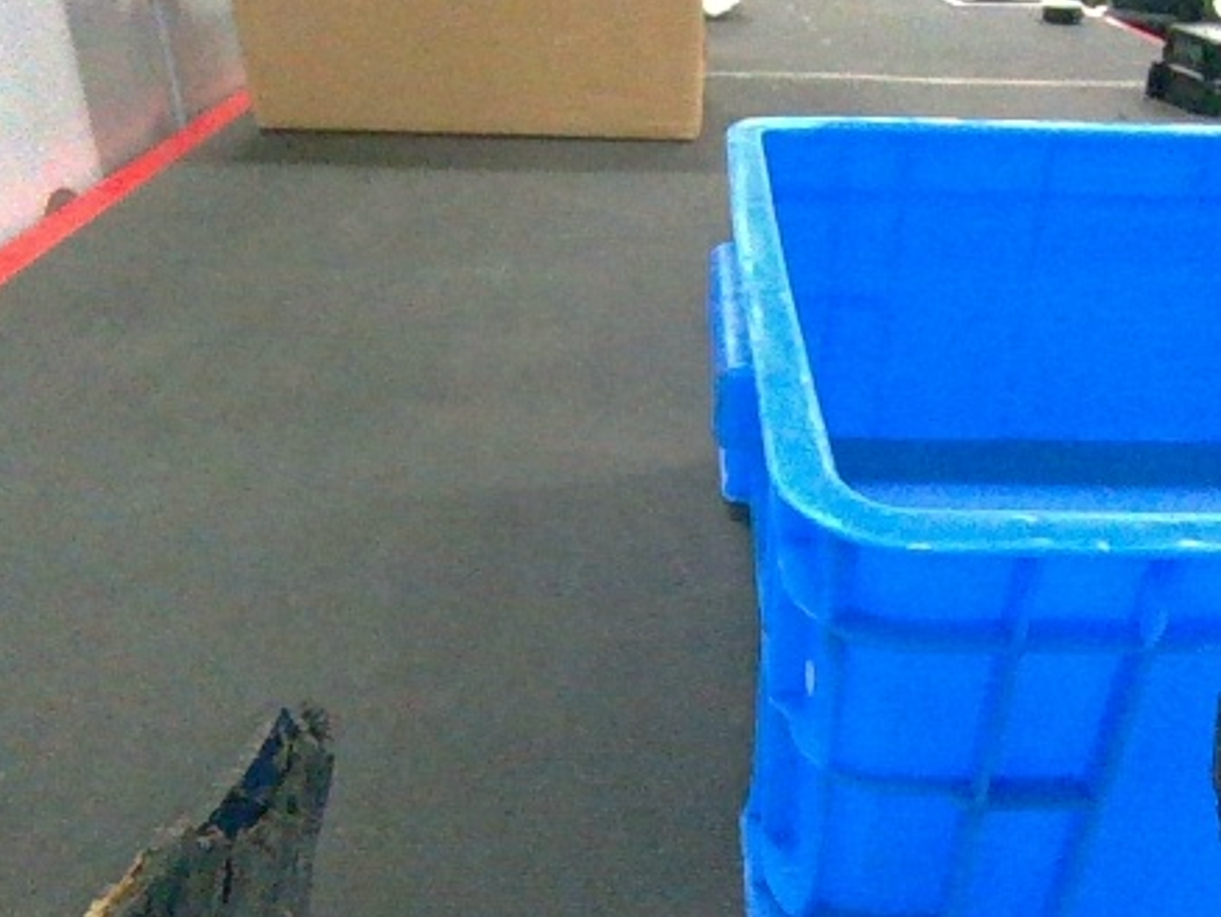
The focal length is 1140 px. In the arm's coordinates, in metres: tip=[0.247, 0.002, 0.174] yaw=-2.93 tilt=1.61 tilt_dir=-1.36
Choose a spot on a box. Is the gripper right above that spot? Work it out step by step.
Box: at (999, 784)
Going straight down, the gripper lands: below the image
Gap right in the image: about 0.066 m
Gap up in the image: about 0.127 m
Image right, in the arm's axes = (cos(yaw), sin(yaw)) = (cos(-2.93), sin(-2.93)) = (-0.978, -0.210)
Image up, in the arm's axes = (-sin(yaw), cos(yaw)) = (0.210, -0.978)
Move = gap right * image right + gap up * image up = 0.066 * (-0.978, -0.210) + 0.127 * (0.210, -0.978) = (-0.038, -0.138) m
Goal = tip + move = (0.247, 0.002) + (-0.038, -0.138) = (0.209, -0.136) m
Distance to move = sqrt((-0.038)^2 + (-0.138)^2) = 0.143 m
Lined up (within 0.02 m)? 0.143 >= 0.02, so no
